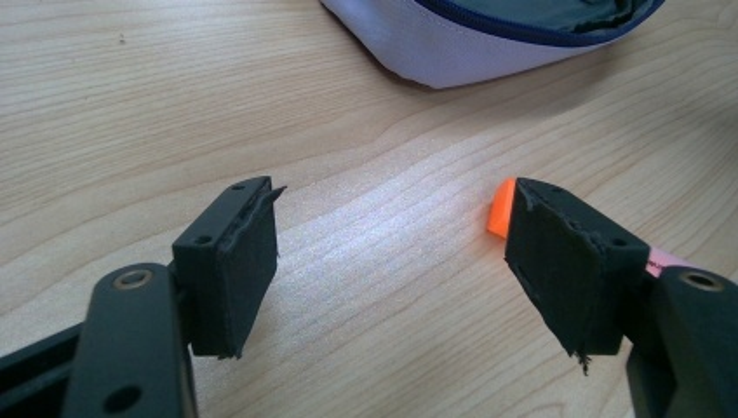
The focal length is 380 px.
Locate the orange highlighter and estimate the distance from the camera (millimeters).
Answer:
[500,209], 147 millimeters

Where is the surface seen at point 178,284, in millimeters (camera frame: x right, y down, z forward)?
(-35, 14, 70)

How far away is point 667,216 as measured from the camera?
187 mm

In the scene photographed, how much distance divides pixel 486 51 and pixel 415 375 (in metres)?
0.14

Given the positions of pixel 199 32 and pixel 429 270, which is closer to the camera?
pixel 429 270

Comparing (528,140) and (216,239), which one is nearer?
(216,239)

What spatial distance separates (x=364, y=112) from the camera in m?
0.17

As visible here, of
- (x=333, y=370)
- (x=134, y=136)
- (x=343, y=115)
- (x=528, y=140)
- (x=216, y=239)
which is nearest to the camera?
(x=216, y=239)

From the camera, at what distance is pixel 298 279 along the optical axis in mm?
128

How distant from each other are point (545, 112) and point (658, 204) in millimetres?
73

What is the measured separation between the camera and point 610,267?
7.2cm

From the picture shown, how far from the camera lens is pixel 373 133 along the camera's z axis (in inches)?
6.59

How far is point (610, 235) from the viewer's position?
7.6 centimetres

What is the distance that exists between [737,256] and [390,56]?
0.20m

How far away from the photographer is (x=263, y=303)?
0.398ft

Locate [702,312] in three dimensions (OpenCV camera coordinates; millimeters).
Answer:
(54, 17, 60)

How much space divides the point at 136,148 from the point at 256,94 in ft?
0.17

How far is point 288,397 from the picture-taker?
11.0cm
